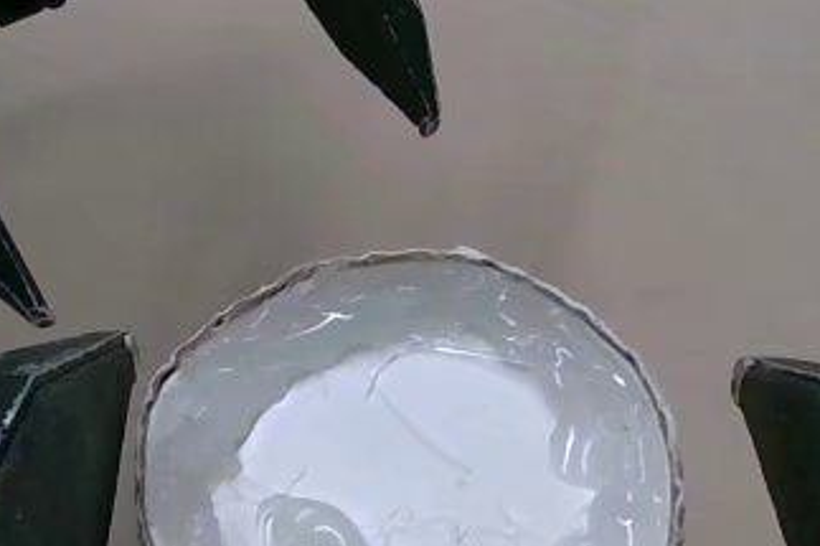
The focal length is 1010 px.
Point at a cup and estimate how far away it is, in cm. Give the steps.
Position in the image: (412, 499)
Edges: (140, 525), (681, 525)
Apparent size = 681 - 140 = 541 px
Physical size ≈ 5.9 cm
Distance from the camera = focal length · physical size / apparent size = 1010 · 5.9 / 541 = 11.0 cm
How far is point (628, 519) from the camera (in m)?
0.105
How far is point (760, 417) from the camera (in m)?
0.102
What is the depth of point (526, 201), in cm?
31.5
